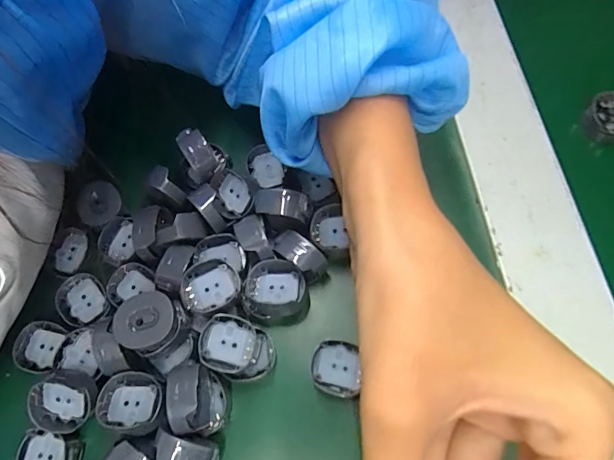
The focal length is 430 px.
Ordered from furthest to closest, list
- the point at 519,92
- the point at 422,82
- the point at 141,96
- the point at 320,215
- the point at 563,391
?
the point at 141,96 → the point at 519,92 → the point at 320,215 → the point at 422,82 → the point at 563,391

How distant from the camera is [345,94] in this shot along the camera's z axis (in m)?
0.161

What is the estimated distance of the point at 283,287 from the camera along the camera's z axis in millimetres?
215

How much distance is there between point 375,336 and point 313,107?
3.53 inches

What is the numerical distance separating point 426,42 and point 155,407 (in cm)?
19.7

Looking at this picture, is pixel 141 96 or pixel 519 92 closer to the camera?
pixel 519 92

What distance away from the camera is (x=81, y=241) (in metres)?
0.239

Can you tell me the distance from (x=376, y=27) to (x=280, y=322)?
144mm

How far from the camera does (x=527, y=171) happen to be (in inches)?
9.69

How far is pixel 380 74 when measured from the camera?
163 mm

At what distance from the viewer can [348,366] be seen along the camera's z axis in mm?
210

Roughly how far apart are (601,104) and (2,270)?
33.1 centimetres

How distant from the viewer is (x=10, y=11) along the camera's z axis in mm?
120

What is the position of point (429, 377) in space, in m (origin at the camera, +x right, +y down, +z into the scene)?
(0.033, 0.039, 0.119)

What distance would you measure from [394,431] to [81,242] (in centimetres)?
19.9

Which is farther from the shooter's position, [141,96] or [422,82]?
[141,96]

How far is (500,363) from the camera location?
4.87 inches

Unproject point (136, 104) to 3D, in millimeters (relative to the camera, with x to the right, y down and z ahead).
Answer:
(-125, -92, 306)

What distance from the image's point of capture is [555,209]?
0.238m

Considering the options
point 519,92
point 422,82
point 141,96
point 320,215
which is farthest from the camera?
point 141,96

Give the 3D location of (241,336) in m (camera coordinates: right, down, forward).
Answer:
(-0.031, 0.050, 0.203)

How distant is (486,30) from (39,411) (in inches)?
13.37

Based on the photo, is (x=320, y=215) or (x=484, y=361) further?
(x=320, y=215)
